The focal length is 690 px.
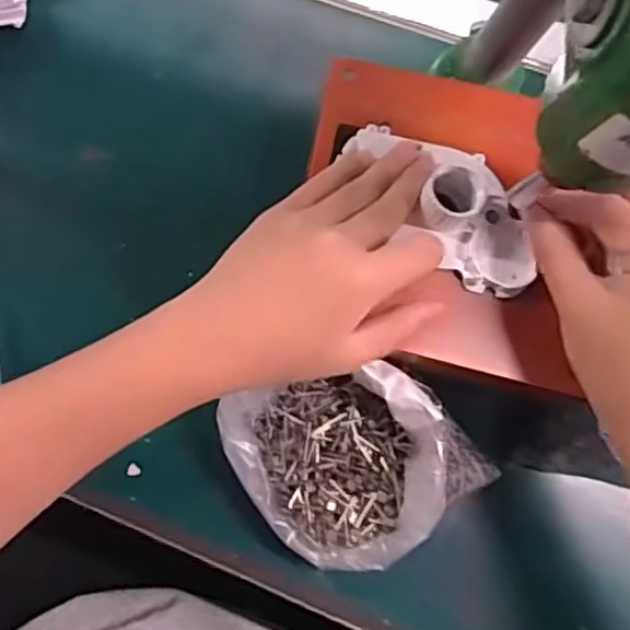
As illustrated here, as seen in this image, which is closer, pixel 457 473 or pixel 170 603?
pixel 457 473

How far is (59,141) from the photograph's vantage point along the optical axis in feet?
1.316

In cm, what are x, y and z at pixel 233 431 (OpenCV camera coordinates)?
(-4.5, 5.7, 36.5)

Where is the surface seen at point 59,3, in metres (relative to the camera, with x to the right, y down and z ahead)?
(-0.171, -0.208, 0.409)

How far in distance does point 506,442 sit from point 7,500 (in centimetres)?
25.7

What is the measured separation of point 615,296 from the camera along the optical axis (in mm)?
308

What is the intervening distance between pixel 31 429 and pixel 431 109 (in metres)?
0.258

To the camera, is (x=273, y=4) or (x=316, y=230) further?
(x=273, y=4)

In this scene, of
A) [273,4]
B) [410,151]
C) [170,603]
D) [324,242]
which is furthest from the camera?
[170,603]

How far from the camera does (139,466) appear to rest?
383mm

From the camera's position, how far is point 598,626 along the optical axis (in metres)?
0.413

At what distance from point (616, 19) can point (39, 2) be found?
0.354m

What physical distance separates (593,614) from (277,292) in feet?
0.817

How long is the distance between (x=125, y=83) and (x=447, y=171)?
0.704 ft

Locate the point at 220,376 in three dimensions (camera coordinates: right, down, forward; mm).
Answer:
(-44, 25, 309)

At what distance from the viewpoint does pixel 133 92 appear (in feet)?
1.359

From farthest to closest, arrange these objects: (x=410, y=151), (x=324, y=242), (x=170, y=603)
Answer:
(x=170, y=603)
(x=410, y=151)
(x=324, y=242)

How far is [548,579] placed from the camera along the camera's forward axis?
1.393 ft

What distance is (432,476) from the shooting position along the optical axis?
14.38 inches

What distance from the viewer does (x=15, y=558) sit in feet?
1.546

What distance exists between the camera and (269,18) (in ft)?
1.422

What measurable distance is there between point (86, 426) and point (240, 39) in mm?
266

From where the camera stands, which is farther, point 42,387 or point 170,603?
point 170,603
